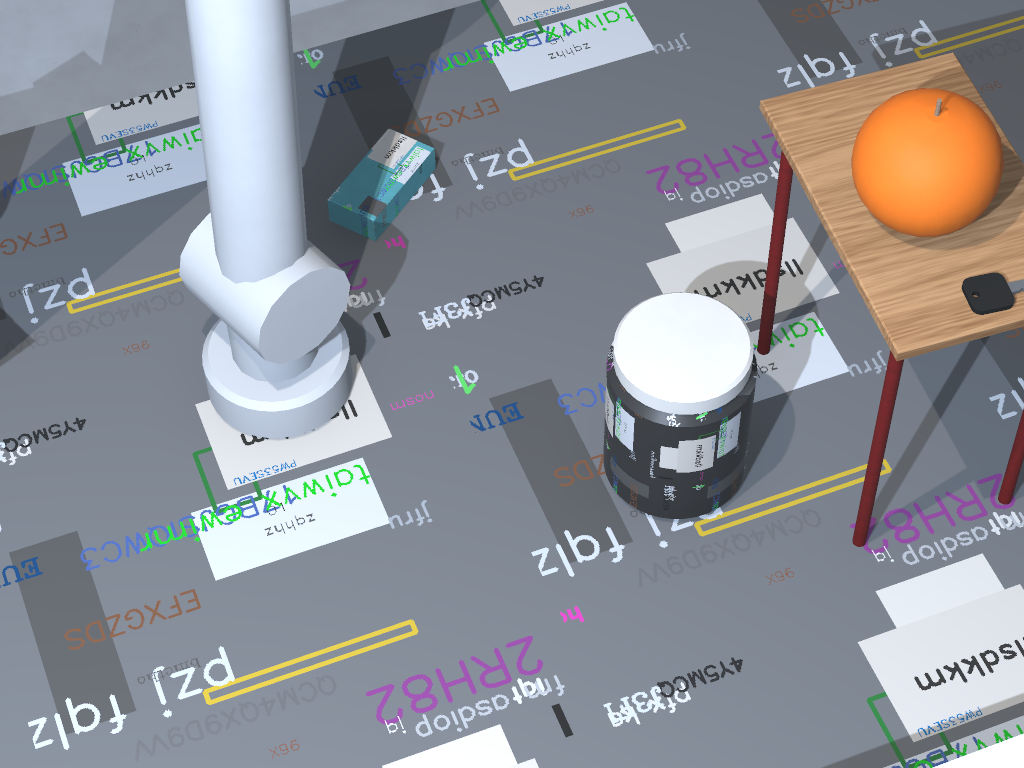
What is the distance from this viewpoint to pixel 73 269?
143.7cm

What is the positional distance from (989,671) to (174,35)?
5.811ft

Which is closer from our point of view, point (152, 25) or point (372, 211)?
point (372, 211)

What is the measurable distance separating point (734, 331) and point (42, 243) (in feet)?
1.551

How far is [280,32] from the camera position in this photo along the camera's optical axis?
1.135 m

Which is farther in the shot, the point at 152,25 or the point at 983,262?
the point at 152,25

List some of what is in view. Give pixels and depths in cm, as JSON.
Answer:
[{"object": "key", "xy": [990, 293], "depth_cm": 114.7}]

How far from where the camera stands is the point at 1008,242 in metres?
1.172

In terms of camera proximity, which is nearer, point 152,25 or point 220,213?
point 220,213

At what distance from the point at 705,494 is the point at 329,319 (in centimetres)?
23.9

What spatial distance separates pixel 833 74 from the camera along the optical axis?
1532mm

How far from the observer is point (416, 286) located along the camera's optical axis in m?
1.425

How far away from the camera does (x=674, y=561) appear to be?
4.266ft

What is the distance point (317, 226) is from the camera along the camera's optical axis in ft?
4.777

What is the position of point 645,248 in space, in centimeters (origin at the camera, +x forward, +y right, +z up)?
(144.2, 8.5, 8.6)

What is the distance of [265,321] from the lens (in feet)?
4.135

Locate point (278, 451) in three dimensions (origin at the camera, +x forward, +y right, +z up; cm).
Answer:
(135.0, -14.0, -4.0)

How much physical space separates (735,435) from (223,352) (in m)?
0.314
